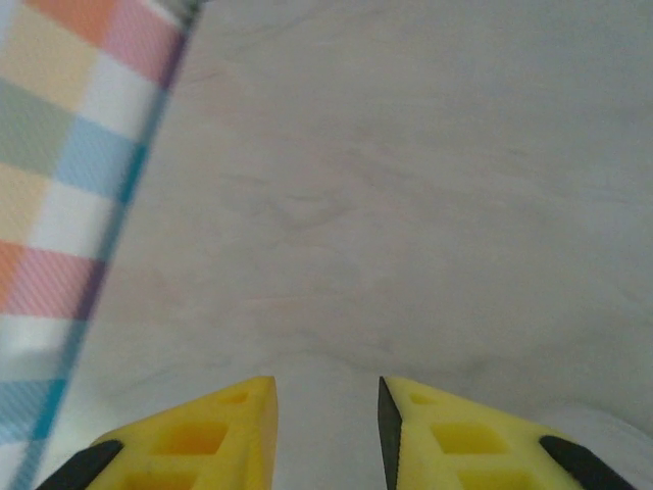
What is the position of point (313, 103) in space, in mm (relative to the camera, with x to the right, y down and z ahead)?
(-7, -133, 373)

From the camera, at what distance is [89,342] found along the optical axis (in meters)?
0.49

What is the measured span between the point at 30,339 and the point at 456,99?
575mm

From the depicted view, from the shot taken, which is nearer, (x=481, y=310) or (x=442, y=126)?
(x=481, y=310)

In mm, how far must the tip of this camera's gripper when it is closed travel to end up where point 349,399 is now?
207

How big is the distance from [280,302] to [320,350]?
0.06 meters

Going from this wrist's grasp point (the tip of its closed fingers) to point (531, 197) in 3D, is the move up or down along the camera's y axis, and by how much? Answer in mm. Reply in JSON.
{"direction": "up", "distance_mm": 66}

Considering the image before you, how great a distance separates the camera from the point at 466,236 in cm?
26.6

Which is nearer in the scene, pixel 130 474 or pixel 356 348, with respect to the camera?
pixel 130 474

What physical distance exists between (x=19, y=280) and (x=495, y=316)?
0.54 meters

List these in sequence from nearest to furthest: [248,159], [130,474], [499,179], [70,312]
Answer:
[130,474] < [499,179] < [248,159] < [70,312]

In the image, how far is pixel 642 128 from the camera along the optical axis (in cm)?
22.5

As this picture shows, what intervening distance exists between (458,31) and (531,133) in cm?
10.8

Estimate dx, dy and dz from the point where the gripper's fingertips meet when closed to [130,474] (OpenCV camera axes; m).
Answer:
(-0.029, -0.002, -0.036)

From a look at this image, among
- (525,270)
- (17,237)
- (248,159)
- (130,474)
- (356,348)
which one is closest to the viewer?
(130,474)

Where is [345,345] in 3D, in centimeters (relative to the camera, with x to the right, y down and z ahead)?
(1.8, 7.3, 29.7)

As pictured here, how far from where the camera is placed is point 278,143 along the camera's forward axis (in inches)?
15.24

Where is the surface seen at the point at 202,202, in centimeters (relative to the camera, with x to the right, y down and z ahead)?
(-12.8, -4.7, 43.0)

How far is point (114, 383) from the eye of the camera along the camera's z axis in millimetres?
444

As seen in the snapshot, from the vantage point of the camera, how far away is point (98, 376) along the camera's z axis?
1.524ft

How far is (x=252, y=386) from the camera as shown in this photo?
0.278 ft

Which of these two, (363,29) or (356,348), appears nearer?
(356,348)

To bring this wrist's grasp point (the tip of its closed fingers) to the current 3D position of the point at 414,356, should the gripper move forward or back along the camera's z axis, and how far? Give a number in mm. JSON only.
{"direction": "forward", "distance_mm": 174}

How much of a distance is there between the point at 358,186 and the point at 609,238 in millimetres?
172

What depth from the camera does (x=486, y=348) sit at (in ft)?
0.80

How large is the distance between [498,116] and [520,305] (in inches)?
5.06

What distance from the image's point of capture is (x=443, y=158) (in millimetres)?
288
